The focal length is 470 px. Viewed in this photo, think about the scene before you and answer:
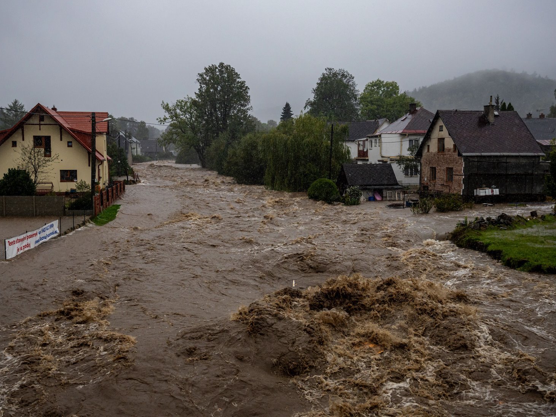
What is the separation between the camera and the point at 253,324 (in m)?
12.5

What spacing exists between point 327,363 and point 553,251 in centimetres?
1280

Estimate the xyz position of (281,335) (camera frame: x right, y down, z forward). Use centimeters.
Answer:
(8, 329, 1212)

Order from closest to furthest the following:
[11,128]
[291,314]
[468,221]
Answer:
1. [291,314]
2. [468,221]
3. [11,128]

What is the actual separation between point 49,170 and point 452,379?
35222 mm

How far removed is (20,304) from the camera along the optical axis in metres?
14.9

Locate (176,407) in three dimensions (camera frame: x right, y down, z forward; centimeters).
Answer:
(-205, 402, 943)

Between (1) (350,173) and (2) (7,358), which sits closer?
(2) (7,358)

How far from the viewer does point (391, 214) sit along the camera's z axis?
32.5 meters

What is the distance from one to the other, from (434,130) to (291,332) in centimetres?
3214

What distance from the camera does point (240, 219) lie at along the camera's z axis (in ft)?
102

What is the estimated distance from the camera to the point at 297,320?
43.3 feet

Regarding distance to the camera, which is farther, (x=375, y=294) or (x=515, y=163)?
(x=515, y=163)

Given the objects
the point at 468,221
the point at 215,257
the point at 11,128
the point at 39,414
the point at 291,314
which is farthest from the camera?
the point at 11,128

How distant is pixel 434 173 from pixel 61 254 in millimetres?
30670

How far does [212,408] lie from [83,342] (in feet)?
15.1

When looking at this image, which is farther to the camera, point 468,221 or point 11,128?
point 11,128

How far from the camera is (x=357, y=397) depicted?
32.3ft

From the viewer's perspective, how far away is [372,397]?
9873mm

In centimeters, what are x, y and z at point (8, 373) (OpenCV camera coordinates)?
(-612, 374, 1051)

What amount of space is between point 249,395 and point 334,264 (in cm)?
1028

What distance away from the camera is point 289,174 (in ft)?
151

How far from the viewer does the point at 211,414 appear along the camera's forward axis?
30.4 feet
